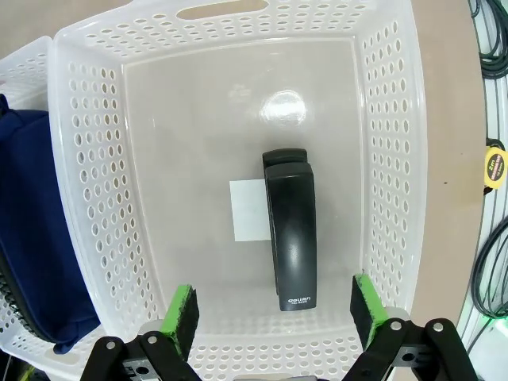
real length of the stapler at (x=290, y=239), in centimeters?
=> About 11.9 cm
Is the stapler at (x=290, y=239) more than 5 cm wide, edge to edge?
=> No
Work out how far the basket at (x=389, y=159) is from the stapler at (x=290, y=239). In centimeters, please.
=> About 8.8 cm
